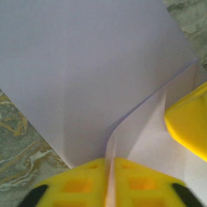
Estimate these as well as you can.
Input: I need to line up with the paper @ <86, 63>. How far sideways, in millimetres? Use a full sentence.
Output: I need to move sideways to line up with the paper @ <86, 63>, and the move is 12 millimetres left.
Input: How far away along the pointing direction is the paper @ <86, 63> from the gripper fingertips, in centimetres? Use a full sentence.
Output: Moving straight along its axis, the tool tip reaches the level of the paper @ <86, 63> after 2.2 centimetres.
